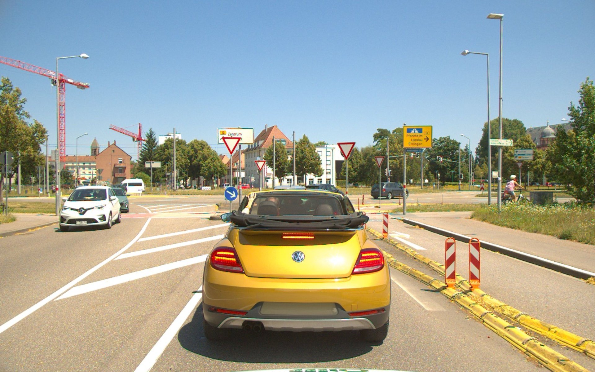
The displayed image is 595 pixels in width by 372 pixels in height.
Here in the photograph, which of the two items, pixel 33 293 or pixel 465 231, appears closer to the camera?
pixel 33 293

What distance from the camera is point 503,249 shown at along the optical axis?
11879 mm

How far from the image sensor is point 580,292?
23.9 ft

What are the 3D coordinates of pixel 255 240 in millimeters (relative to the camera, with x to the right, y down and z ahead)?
(-429, 498, 4549)

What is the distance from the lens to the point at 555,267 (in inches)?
375

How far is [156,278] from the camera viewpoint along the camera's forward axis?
26.7 feet

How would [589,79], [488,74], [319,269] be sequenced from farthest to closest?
[488,74]
[589,79]
[319,269]

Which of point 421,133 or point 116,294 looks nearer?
point 116,294

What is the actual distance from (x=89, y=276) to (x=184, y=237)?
607cm

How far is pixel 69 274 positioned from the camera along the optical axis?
8.92 m

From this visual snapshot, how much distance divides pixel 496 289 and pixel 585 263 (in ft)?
9.38

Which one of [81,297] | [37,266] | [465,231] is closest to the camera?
[81,297]

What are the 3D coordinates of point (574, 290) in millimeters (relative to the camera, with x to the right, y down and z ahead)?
(4082, 1538, 7509)

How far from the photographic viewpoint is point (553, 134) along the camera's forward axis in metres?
24.3

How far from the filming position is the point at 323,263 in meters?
4.34

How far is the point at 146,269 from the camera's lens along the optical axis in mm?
9131

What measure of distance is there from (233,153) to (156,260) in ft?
37.6

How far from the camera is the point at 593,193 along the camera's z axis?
920 inches

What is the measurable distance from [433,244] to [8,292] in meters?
9.78

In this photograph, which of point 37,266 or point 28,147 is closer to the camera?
point 37,266

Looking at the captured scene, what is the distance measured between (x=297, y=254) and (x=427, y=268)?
219 inches

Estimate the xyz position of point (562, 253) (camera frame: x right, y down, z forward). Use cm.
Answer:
(547, 142, 1054)

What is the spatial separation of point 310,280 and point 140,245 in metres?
9.84
